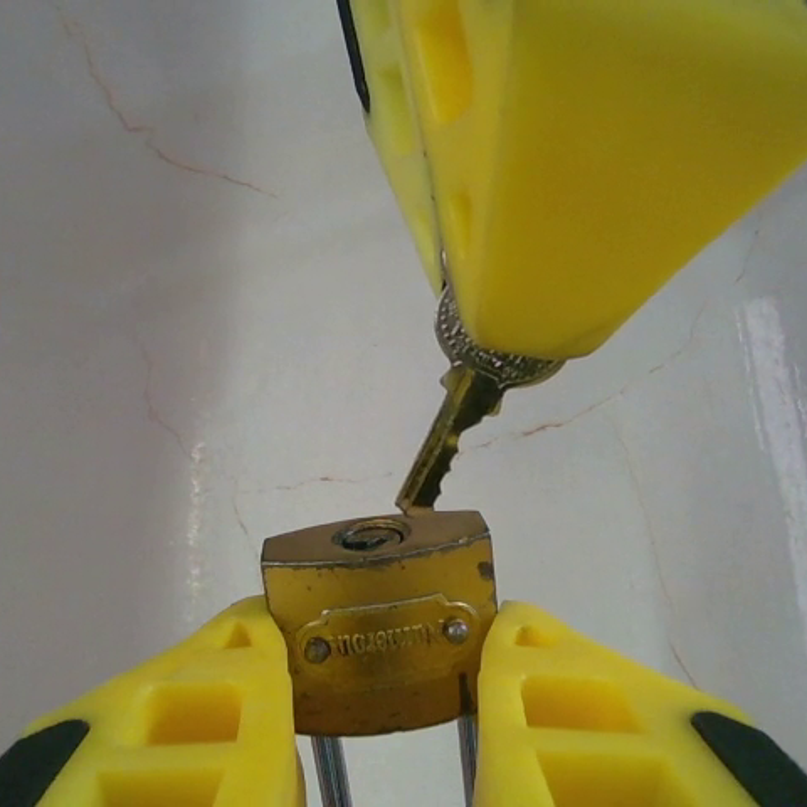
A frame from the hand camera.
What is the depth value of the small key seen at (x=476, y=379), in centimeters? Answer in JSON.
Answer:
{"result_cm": 7.7}
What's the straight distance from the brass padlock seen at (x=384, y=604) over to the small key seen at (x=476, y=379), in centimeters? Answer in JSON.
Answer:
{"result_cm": 3.0}
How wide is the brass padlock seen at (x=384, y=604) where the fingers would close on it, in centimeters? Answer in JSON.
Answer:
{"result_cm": 2.7}
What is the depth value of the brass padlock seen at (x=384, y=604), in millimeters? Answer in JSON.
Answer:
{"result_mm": 81}
